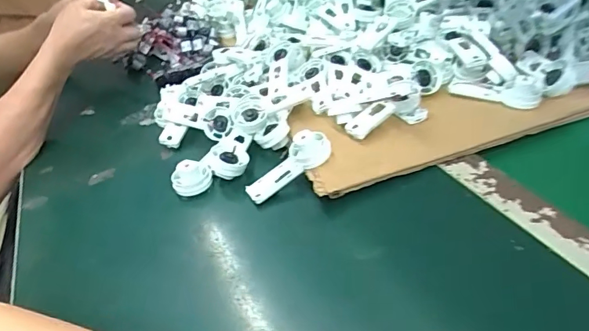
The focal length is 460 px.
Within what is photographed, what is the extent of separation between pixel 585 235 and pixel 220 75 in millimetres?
457

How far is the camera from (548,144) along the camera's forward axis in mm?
465

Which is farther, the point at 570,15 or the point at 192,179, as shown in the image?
the point at 570,15

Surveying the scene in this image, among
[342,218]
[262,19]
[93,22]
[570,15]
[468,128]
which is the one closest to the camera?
[342,218]

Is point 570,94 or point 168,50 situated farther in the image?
point 168,50

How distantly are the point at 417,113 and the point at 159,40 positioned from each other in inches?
19.92

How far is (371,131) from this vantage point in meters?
0.470

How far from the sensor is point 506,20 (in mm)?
523

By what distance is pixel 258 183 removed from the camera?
0.454 m

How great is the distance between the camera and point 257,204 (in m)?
0.445

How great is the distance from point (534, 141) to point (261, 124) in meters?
0.285

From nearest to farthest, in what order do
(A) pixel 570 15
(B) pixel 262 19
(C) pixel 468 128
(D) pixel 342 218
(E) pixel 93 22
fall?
(D) pixel 342 218, (C) pixel 468 128, (A) pixel 570 15, (E) pixel 93 22, (B) pixel 262 19

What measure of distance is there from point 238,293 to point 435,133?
0.830ft

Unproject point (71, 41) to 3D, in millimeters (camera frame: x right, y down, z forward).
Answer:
(-317, -176, 644)

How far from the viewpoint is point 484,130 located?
462 mm

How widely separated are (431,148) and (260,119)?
187 millimetres

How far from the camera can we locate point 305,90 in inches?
20.62

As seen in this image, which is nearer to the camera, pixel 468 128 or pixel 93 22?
pixel 468 128

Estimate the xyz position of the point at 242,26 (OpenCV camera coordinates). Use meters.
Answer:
(-0.089, -0.236, 0.777)

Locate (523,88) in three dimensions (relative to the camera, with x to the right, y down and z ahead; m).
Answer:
(0.241, -0.080, 0.481)

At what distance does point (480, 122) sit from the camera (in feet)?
1.564

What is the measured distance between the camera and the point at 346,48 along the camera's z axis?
599 millimetres

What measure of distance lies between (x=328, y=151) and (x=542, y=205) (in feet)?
0.629
